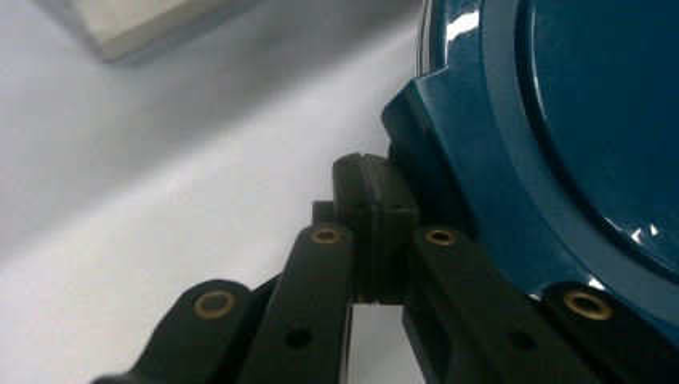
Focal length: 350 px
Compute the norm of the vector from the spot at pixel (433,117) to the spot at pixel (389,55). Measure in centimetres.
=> Roughly 7.1 centimetres.
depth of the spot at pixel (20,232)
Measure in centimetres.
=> Roughly 12.1 centimetres.
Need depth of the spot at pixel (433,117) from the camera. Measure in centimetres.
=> Roughly 8.5 centimetres.
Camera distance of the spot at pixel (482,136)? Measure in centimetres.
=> Roughly 8.5 centimetres.
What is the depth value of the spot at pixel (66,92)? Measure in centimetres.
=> Roughly 13.0 centimetres.
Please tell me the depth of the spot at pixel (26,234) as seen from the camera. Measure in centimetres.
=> Roughly 12.2 centimetres.
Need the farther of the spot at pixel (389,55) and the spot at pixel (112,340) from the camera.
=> The spot at pixel (389,55).
